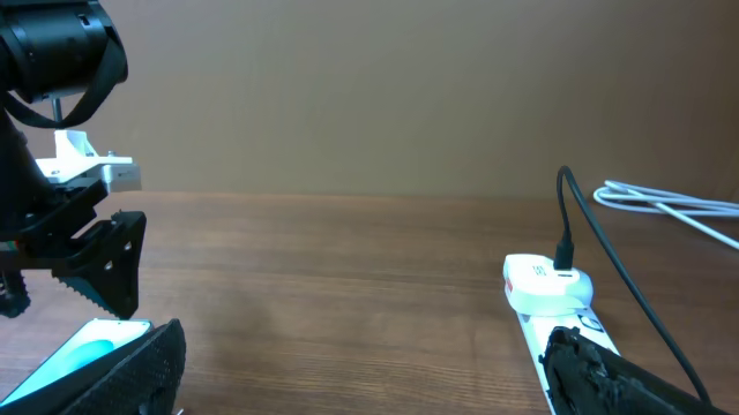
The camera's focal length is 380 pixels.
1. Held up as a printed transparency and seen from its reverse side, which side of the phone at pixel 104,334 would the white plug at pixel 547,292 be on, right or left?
left
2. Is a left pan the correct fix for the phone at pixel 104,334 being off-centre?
yes
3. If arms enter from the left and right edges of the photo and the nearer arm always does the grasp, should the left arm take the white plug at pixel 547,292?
no
